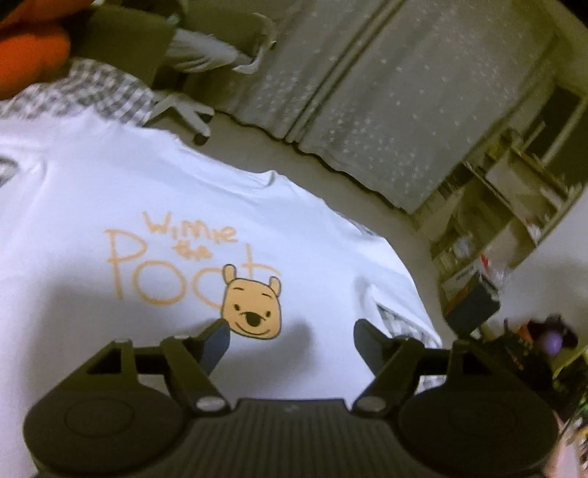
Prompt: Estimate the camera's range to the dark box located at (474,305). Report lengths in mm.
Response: 1165 millimetres.

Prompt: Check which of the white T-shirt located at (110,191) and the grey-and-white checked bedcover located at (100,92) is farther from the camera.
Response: The grey-and-white checked bedcover.

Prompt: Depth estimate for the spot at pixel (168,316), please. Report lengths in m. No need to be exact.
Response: 0.15 metres.

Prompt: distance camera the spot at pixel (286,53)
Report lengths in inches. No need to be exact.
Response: 49 inches.

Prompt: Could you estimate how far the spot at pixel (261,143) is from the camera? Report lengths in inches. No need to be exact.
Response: 58 inches.

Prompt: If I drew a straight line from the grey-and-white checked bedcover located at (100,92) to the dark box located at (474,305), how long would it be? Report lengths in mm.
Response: 1599 millimetres.

